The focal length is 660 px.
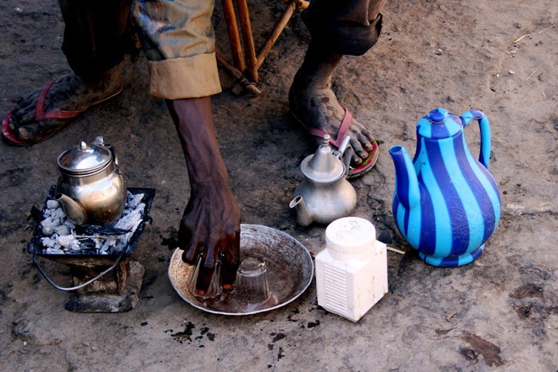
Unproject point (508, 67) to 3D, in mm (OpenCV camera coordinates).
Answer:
(1477, -766, 4234)

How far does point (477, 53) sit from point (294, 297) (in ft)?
8.30

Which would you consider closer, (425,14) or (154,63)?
(154,63)

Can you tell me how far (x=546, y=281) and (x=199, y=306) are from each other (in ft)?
4.66

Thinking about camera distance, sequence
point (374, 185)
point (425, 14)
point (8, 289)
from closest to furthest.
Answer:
point (8, 289) < point (374, 185) < point (425, 14)

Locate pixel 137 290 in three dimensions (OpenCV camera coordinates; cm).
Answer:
(-61, 45, 282)

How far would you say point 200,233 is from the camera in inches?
95.2

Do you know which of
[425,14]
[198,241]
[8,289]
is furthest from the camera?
[425,14]

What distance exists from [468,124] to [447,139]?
4.33 feet

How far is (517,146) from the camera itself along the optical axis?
141 inches

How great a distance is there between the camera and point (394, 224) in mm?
3152

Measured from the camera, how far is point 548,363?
2.35m

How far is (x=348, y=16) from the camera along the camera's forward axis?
3.19m

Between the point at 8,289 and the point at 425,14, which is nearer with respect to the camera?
the point at 8,289

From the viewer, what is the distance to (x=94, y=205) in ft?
8.50

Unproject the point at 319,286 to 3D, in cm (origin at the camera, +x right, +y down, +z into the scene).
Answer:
(16, 40, 261)

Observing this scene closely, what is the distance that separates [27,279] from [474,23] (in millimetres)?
3424

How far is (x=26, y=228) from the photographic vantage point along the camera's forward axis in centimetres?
325

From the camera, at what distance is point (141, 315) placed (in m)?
2.72

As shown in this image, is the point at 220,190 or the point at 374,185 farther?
the point at 374,185

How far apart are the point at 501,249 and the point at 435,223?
1.44ft

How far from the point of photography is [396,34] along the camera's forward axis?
461cm

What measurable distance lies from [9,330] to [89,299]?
0.34m
